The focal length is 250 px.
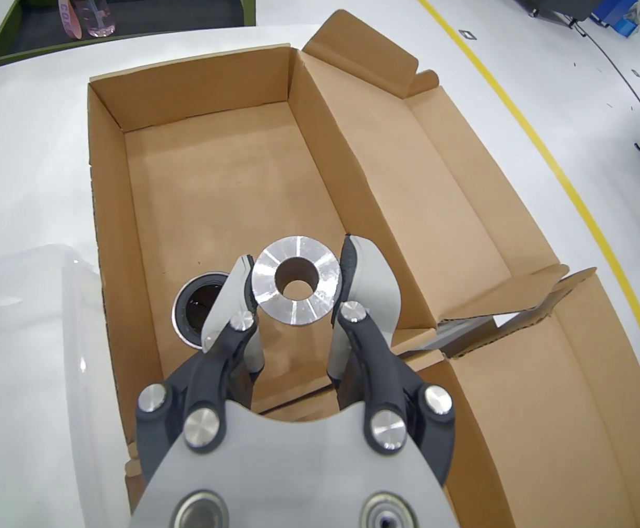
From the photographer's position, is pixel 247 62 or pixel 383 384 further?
pixel 247 62

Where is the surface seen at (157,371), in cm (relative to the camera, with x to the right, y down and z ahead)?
(-13.2, 8.7, 19.0)

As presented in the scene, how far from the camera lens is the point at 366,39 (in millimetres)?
276

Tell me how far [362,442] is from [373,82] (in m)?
0.395

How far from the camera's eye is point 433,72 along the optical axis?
0.353 m

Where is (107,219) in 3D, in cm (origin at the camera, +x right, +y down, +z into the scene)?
(-17.0, -3.5, 18.1)

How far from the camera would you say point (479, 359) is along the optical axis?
19.1cm

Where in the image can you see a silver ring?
[321,299]

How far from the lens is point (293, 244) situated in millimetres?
112

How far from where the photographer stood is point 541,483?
0.176 m

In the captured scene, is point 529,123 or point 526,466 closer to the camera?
point 526,466

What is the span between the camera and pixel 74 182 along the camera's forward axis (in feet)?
0.783

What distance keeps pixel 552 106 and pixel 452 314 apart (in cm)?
233.7

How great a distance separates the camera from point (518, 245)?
1.016ft

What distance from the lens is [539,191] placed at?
125.5 centimetres

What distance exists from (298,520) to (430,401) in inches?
1.78

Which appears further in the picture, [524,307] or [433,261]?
[433,261]

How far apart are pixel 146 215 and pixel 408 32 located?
213.0 cm
